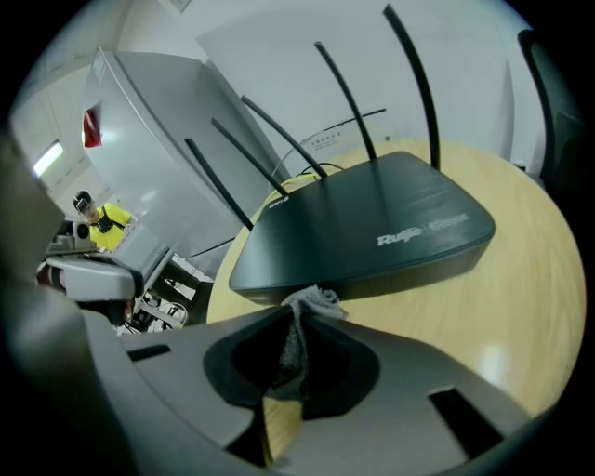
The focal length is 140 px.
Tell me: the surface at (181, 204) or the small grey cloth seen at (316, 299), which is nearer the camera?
The small grey cloth seen at (316, 299).

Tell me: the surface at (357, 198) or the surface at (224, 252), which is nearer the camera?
The surface at (357, 198).

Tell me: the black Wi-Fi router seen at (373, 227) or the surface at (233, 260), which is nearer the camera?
The black Wi-Fi router seen at (373, 227).

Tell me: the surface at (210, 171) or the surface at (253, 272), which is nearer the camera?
The surface at (253, 272).

